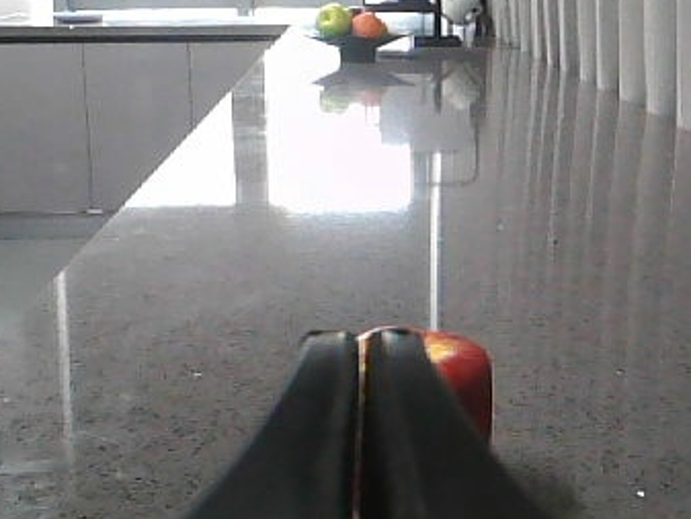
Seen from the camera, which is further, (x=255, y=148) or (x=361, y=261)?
(x=255, y=148)

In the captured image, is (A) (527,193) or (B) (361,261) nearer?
(B) (361,261)

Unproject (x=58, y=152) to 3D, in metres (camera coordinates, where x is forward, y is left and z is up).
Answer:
(4.053, 1.148, 0.428)

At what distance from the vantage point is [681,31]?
4.338 feet

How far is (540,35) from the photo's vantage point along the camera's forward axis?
235.7 cm

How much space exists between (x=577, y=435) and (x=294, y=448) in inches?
16.29

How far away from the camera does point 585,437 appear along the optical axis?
0.483 meters

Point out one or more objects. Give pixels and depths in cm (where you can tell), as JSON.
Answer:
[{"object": "apple", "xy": [462, 376]}, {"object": "counter", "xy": [673, 368], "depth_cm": 56.1}]

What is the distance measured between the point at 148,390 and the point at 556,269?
1.077ft

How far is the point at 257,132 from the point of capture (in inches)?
53.99

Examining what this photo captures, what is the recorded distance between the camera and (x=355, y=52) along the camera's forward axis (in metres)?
2.336

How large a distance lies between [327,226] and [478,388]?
1.582ft

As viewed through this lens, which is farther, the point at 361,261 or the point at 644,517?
the point at 361,261

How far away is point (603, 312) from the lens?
64.7cm

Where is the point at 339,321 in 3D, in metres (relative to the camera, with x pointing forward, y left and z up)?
(0.641, 0.004, -0.038)

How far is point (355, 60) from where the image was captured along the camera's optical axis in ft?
7.692

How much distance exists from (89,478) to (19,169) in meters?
3.842

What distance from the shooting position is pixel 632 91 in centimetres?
161.8
